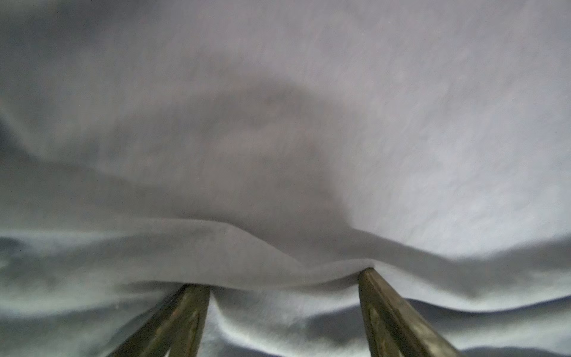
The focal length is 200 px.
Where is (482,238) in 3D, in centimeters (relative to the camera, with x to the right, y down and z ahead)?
(10.1, 3.2, 10.2)

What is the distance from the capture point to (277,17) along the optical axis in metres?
0.080

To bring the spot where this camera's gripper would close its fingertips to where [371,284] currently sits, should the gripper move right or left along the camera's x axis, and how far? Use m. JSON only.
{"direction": "right", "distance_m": 0.038}

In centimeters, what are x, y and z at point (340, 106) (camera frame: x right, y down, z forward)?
(2.5, -2.7, 8.8)

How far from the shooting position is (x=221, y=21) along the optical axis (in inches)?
3.06

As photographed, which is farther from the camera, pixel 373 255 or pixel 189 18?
pixel 373 255

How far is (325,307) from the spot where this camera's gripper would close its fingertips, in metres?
0.026

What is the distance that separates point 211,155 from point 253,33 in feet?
0.162

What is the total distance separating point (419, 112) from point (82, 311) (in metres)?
0.171

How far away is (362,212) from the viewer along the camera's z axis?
98 mm

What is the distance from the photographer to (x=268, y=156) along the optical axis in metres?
0.089

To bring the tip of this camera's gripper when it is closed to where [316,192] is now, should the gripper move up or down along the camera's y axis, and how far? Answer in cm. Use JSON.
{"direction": "up", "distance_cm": 4.2}

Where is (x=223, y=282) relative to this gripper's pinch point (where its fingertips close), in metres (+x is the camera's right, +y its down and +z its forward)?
(-0.026, -0.006, -0.007)

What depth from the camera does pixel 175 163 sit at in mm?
84

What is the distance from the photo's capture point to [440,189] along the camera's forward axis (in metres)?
0.097

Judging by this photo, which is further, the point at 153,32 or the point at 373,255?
the point at 373,255

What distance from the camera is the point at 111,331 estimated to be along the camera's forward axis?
0.296ft

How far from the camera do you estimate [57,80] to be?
0.244ft

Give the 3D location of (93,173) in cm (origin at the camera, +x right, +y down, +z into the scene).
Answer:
(-7.8, 0.0, 8.1)

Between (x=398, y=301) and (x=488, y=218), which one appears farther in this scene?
(x=488, y=218)

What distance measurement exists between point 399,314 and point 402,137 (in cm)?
6.7

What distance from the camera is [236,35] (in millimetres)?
79

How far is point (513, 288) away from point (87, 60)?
0.710 ft

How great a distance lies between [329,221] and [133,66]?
0.334 feet

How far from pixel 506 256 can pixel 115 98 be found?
0.641ft
